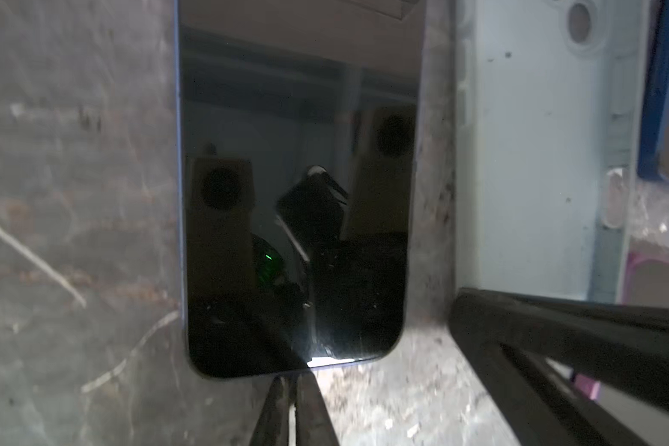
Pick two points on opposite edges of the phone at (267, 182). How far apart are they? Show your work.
Actual size: about 7.5 cm
Opposite edges: (182, 182), (410, 182)
Size in pixels = 410 - 182 = 228 px
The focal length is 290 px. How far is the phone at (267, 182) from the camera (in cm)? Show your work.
Depth = focal length * actual size / size in pixels = 290 * 7.5 / 228 = 9.5 cm
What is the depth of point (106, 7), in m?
0.075
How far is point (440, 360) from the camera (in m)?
0.112
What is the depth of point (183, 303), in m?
0.086
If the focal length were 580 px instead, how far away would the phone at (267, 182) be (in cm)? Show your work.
Depth = focal length * actual size / size in pixels = 580 * 7.5 / 228 = 19.1 cm
